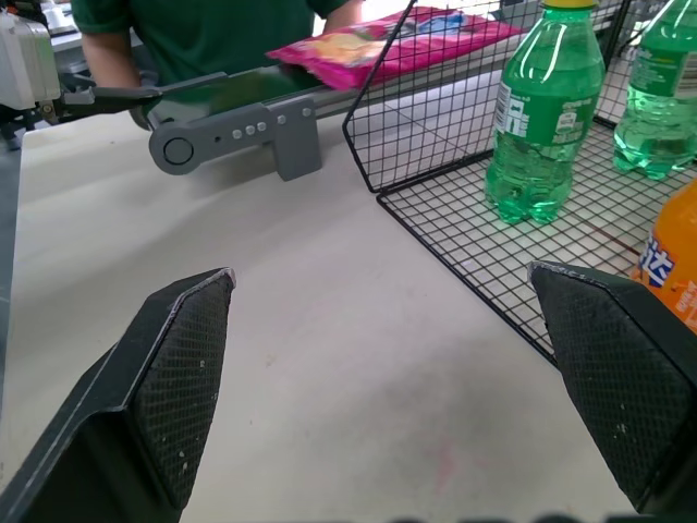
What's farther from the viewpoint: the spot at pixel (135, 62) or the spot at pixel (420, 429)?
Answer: The spot at pixel (135, 62), I'd say.
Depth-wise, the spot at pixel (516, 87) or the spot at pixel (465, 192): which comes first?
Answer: The spot at pixel (516, 87) is in front.
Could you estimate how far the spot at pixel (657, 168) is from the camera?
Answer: Depth: 349 millimeters.
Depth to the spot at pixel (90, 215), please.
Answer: Around 374 millimeters.
